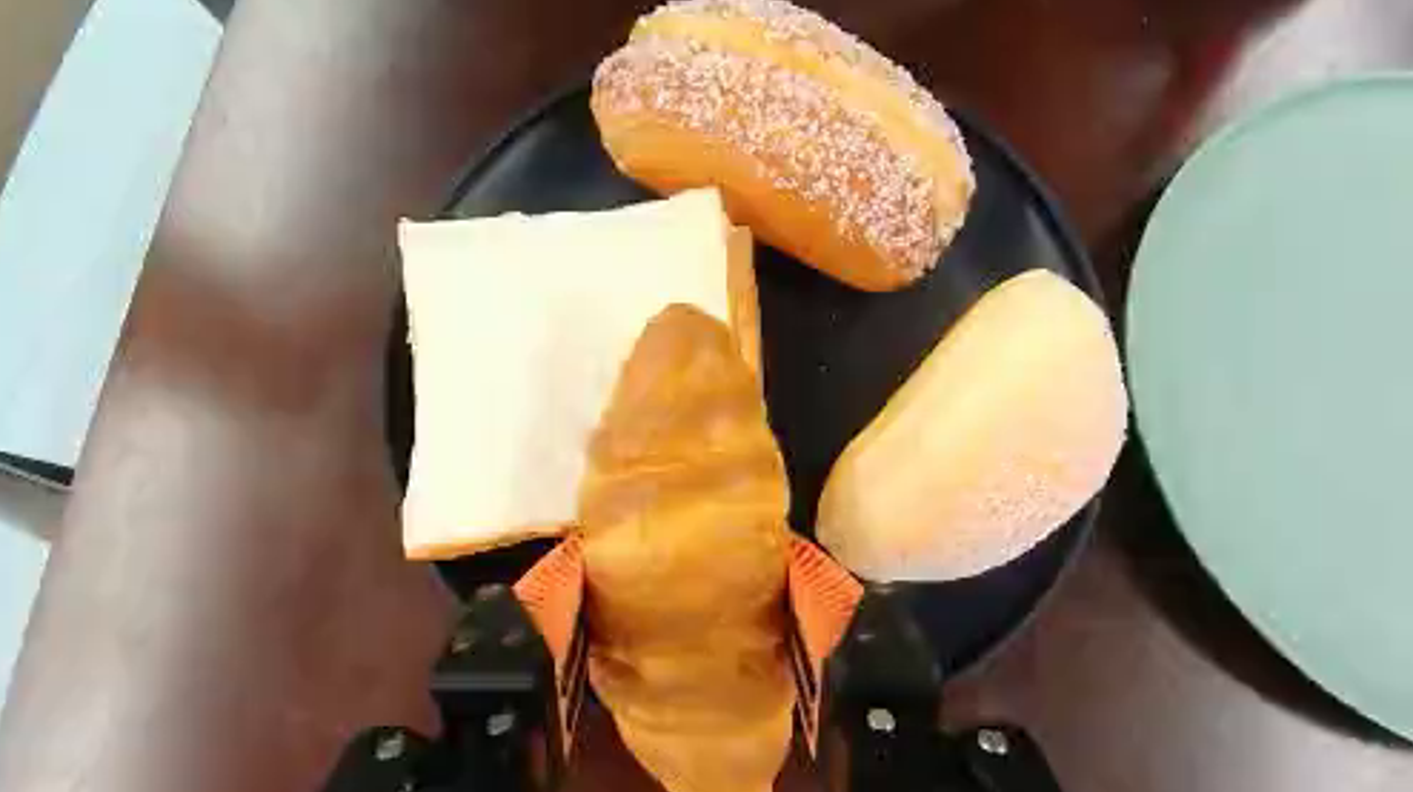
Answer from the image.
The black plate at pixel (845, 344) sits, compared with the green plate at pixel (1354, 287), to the left in the photo.
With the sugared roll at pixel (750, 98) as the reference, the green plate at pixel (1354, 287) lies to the right in the picture.
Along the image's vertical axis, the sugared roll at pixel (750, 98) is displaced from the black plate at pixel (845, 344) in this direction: up.
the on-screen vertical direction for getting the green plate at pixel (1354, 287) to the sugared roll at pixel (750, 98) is up
